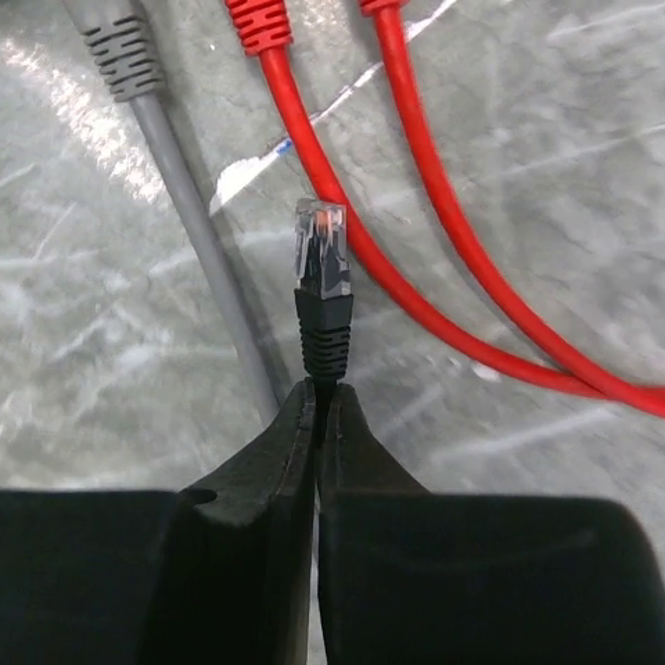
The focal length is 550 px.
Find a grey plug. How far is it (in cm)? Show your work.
Position in the image: (114, 27)
Edge pixels: (92, 54), (149, 26)
Size in the image = √((149 − 92)² + (54 − 26)²) = 64 px
Actual size ≈ 1.4 cm
Depth = focal length × actual size / size in the image = 550 × 1.4 / 64 = 12.0 cm
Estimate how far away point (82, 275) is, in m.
0.141
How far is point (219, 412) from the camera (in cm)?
15.7
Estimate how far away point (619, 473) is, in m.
0.175
